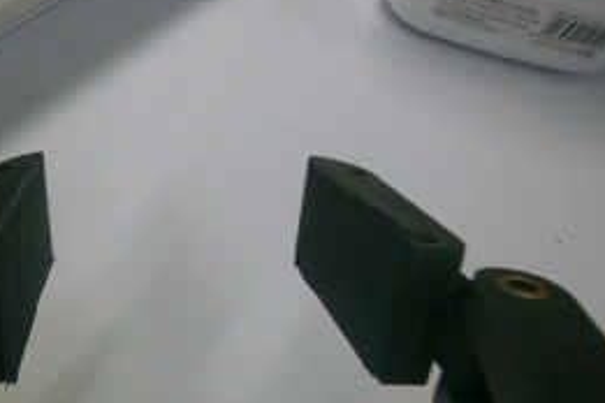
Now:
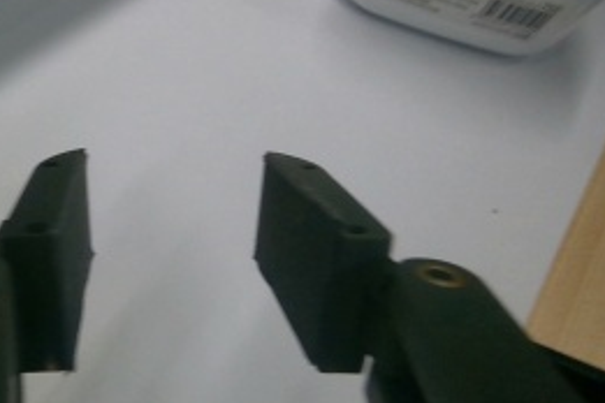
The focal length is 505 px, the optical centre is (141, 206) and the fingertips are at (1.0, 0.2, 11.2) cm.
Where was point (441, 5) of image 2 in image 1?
[499, 25]
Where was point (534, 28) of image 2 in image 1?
[599, 47]
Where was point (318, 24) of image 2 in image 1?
[369, 46]
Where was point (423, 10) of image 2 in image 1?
[479, 30]
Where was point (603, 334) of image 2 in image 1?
out of view
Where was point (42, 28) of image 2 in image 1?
[95, 52]
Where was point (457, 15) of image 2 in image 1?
[516, 34]
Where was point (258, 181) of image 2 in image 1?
[301, 186]
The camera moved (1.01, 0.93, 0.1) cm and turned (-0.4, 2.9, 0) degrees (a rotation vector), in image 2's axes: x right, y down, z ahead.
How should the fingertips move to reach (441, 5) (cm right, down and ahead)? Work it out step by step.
In image 1: (499, 25)
Lens distortion: small
With the camera's turn undone = (499, 25) rotated by (0.4, -2.9, 0) degrees = (463, 27)
Shift in x = 463 − 441 = 22 px
Pixels from centre = 463 − 141 = 322 px
Depth = (focal length × move right − pixels from centre × move ahead) / shift = (505 × 1.01 − 322 × 0.1) / 22 = (510.05 − 32.2) / 22 = 477.85 / 22 = 21.7 cm
Right of the camera = (x − centre x) × depth / focal length = (441 − 141) × 21.7 / 505 = 12.9 cm
Down from the camera = (y − centre y) × depth / focal length = (5 − 206) × 21.7 / 505 = -8.6 cm
From the fingertips = (right, down, depth) − fingertips = (12.9, -8.6, 21.7) − (1.0, 0.2, 11.2) = (11.9, -8.8, 10.5) cm
Between the fingers? no
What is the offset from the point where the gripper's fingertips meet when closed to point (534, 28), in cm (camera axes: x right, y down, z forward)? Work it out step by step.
In image 1: (599, 47)
Lens distortion: small
With the camera's turn undone = (599, 47) rotated by (0.4, -2.9, 0) degrees = (555, 50)
Shift in y = 50 − 28 = 22 px
Pixels from centre = 50 − 206 = -156 px
Depth = (focal length × move down − pixels from centre × move ahead) / shift = (505 × 0.93 − (-156) × 0.1) / 22 = (469.65 − (-15.6)) / 22 = 485.25 / 22 = 22.1 cm
Right of the camera ≈ 17.4 cm
Down from the camera ≈ -7.9 cm
From the fingertips = (right, down, depth) − fingertips = (17.4, -7.9, 22.1) − (1.0, 0.2, 11.2) = (16.4, -8.1, 10.9) cm
Between the fingers? no
